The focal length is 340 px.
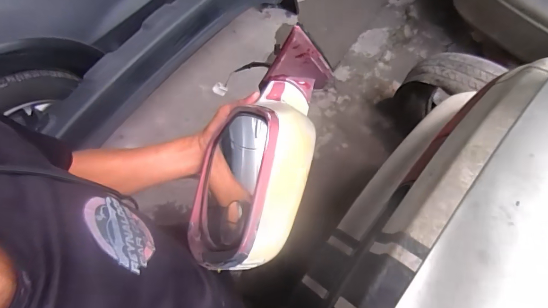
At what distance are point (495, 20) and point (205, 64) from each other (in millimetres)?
1347

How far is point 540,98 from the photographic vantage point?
43.5 centimetres

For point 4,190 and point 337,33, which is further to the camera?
point 337,33

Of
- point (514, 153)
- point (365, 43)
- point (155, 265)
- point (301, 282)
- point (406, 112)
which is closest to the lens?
point (155, 265)

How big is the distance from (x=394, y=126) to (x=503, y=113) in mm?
962

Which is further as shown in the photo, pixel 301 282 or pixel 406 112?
pixel 406 112

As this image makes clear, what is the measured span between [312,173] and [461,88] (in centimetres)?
68.1

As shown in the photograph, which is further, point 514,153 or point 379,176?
point 379,176

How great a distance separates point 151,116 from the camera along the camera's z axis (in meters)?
1.57

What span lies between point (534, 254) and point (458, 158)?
280 mm

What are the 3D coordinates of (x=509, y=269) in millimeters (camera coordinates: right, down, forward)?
(250, 122, 355)

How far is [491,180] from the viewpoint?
0.39 metres

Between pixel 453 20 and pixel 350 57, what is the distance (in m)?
0.55

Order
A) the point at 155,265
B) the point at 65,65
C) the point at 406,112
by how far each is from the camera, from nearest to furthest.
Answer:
the point at 155,265 → the point at 65,65 → the point at 406,112

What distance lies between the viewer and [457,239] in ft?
1.19

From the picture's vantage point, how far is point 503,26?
1.39 m

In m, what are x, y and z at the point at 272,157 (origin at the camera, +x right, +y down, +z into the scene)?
(-0.002, 0.004, 0.376)

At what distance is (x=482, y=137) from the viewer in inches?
24.41

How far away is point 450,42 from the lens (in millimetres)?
1779

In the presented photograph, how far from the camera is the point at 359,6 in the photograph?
1.96 metres

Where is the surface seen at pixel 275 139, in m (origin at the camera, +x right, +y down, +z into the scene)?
(0.002, -0.017, 0.382)

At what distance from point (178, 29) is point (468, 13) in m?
1.25

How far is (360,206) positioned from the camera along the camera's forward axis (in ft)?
3.11
